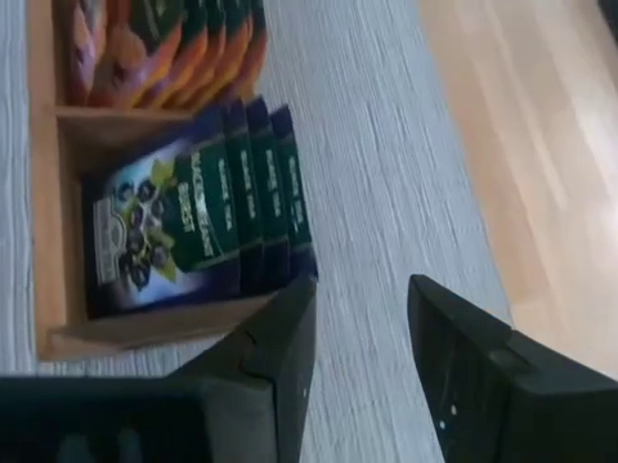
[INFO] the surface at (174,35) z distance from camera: 14 cm.
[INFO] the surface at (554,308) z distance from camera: 25 cm.
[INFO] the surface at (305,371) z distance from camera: 9 cm.
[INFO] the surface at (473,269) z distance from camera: 24 cm.
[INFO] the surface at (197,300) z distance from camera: 13 cm.
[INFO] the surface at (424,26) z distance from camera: 29 cm.
